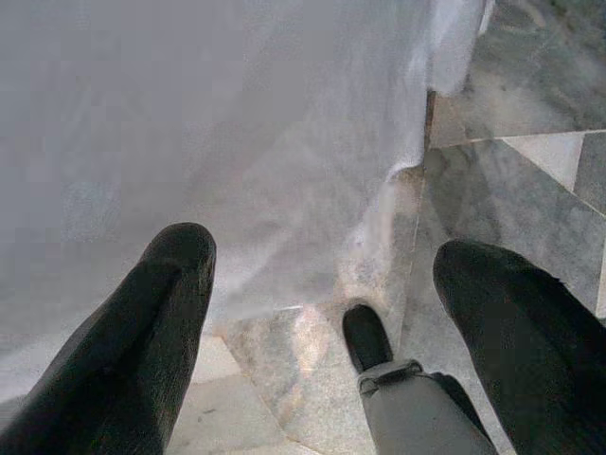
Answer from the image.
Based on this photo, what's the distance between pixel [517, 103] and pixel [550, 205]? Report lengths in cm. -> About 17.5 centimeters.
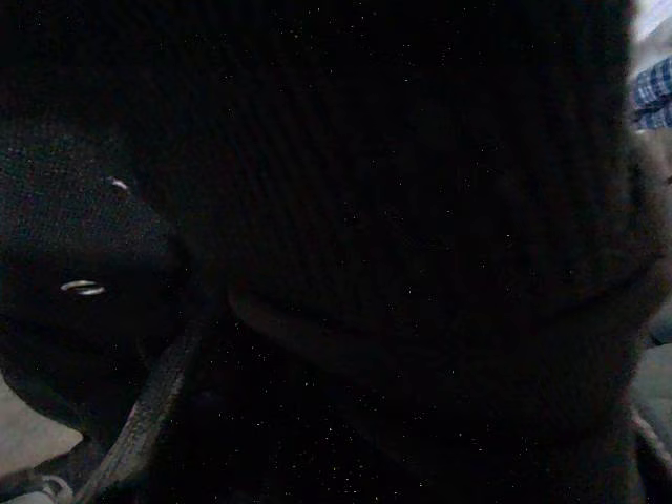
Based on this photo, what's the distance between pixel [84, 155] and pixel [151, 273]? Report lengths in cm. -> About 2.6 centimeters.
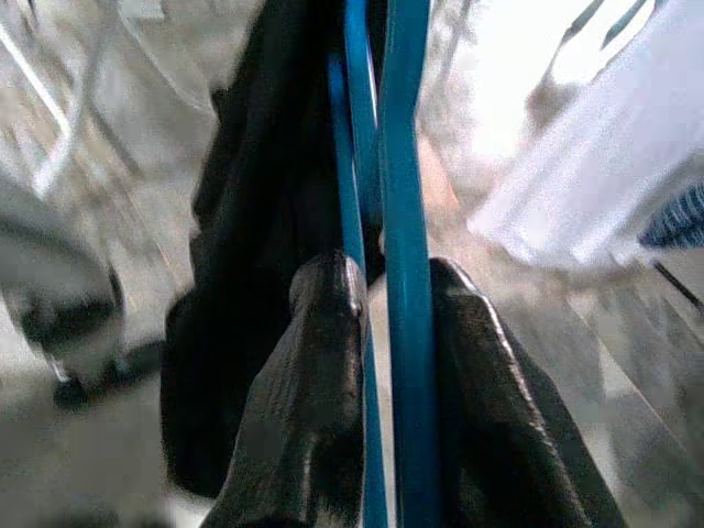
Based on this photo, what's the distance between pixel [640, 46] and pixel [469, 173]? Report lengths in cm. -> About 57.6 centimeters.
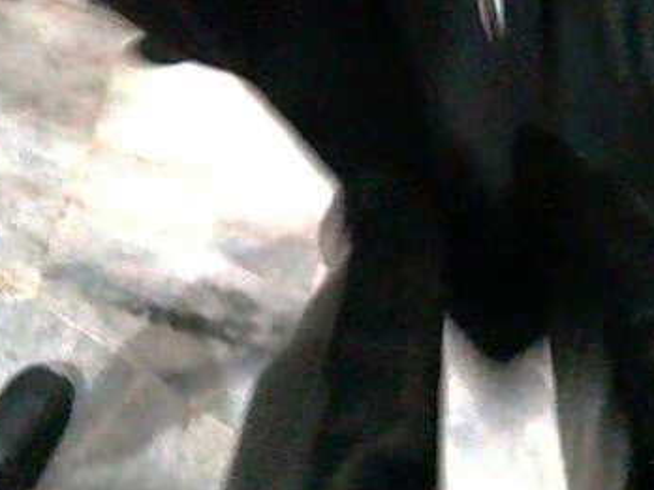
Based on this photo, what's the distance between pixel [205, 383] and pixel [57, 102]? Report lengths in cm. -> About 34.2 centimeters.
